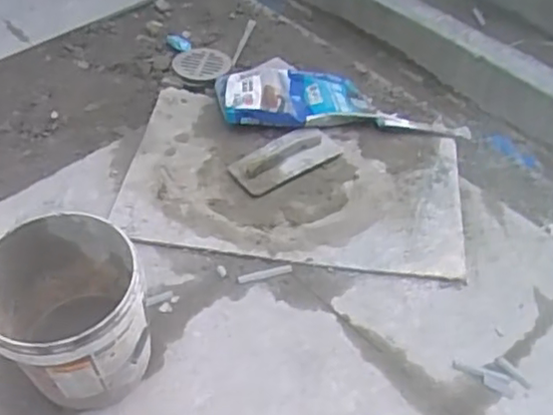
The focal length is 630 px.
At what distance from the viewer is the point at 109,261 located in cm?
129.2

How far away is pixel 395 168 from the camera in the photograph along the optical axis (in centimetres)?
165.9

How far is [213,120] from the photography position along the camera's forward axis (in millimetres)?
1753

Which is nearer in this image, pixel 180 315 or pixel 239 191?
pixel 180 315

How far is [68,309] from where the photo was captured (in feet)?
4.556

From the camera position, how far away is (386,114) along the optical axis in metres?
1.769

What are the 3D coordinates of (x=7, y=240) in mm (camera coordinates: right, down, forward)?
(-536, 66, 1257)

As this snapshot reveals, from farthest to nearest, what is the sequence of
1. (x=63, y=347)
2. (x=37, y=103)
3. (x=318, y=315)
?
(x=37, y=103) → (x=318, y=315) → (x=63, y=347)

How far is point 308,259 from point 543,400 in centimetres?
57.9

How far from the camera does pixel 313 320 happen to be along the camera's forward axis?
4.668 ft

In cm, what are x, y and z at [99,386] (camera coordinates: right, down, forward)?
(-34.2, 34.5, 121.9)

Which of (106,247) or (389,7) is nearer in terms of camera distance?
(106,247)

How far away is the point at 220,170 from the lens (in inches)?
66.17

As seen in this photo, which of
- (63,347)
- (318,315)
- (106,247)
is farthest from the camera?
(318,315)

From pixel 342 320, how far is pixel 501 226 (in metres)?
0.481

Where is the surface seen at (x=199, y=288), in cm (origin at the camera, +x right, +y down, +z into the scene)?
(-18.0, 19.0, 148.6)

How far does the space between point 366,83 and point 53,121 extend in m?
0.943

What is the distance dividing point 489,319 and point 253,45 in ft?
3.741

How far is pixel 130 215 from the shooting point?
156.6 cm

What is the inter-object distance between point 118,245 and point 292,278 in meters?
0.432

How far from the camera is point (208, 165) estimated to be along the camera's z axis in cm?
169.0

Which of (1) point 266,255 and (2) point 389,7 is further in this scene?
(2) point 389,7

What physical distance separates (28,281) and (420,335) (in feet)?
2.818
